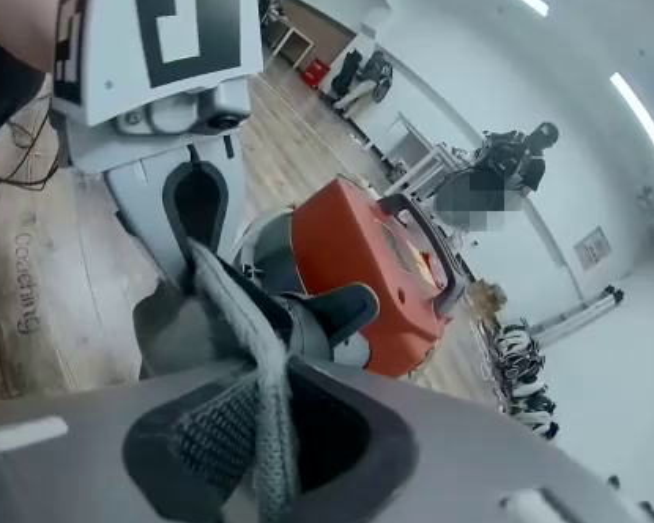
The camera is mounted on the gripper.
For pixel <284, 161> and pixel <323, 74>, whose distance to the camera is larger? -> pixel <323, 74>
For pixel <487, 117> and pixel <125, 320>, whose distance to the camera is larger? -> pixel <487, 117>
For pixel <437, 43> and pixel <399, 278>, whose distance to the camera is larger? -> pixel <437, 43>
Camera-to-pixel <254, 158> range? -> 1.00 m
